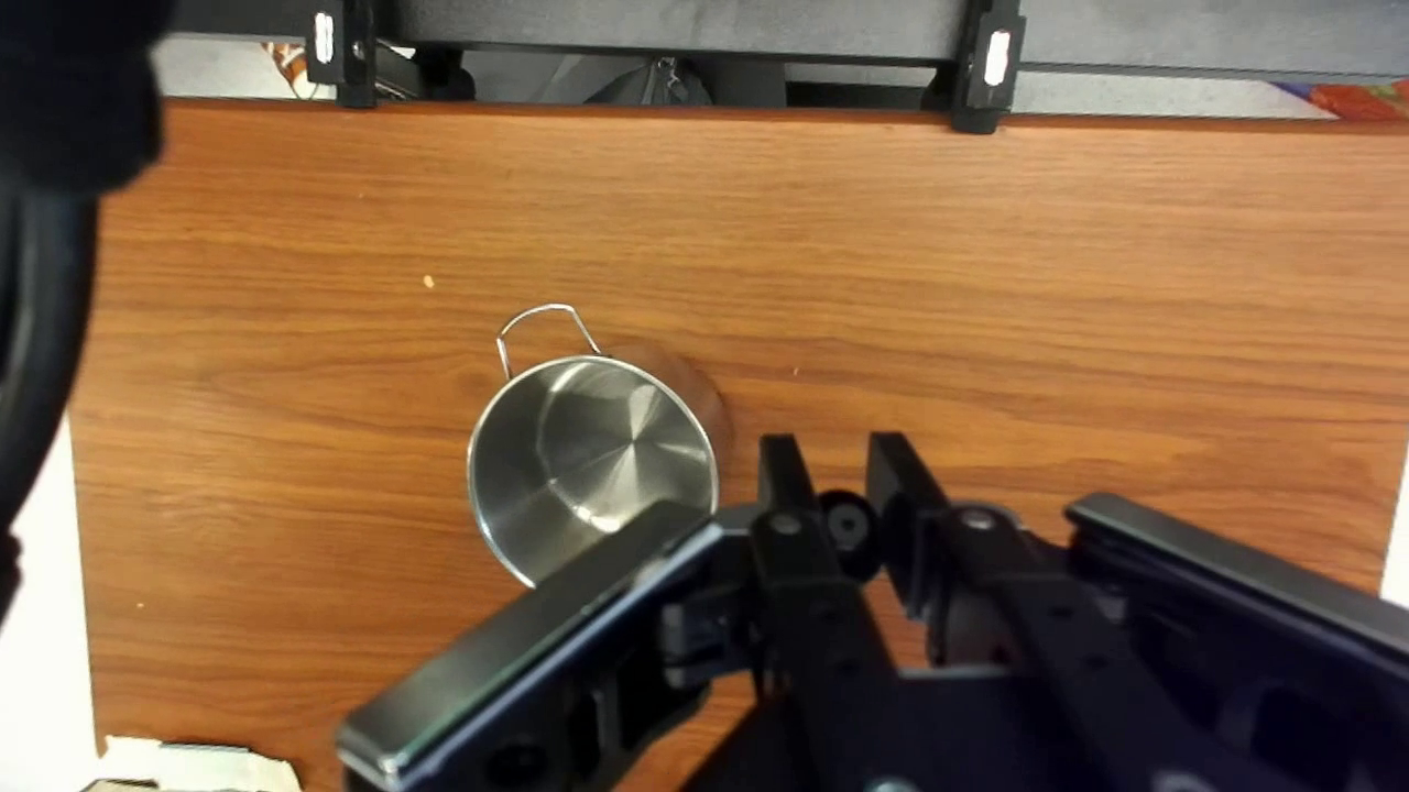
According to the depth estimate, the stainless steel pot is 36.8cm from the camera.
